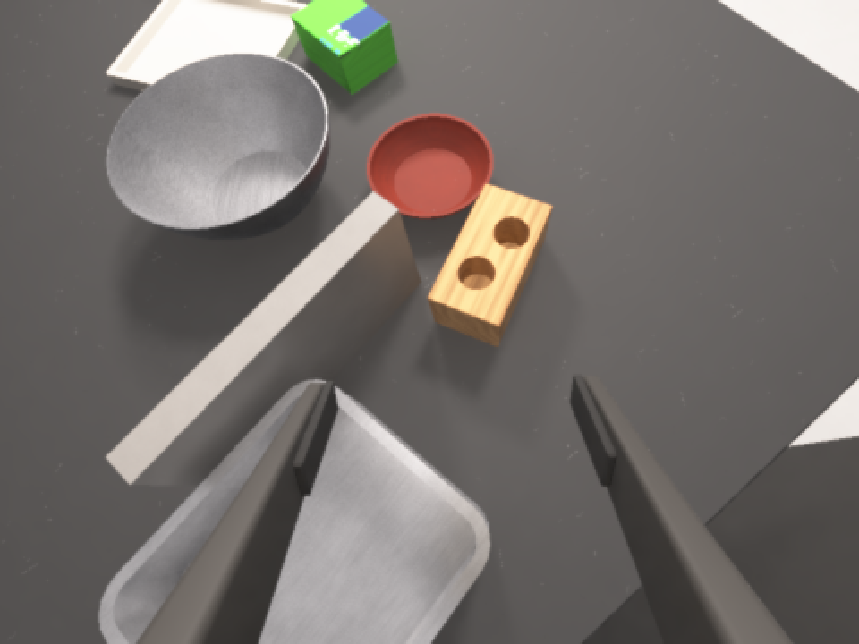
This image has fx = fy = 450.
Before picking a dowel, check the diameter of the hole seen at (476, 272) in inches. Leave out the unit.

1.0

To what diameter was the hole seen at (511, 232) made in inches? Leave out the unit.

1.0

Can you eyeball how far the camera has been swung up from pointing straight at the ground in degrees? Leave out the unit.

22

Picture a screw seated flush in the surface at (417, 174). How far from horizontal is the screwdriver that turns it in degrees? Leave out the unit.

90

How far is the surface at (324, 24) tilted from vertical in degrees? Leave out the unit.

90

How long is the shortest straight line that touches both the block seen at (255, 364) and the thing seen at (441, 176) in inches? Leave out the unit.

1.3

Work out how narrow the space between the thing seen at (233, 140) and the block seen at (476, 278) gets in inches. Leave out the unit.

4.5

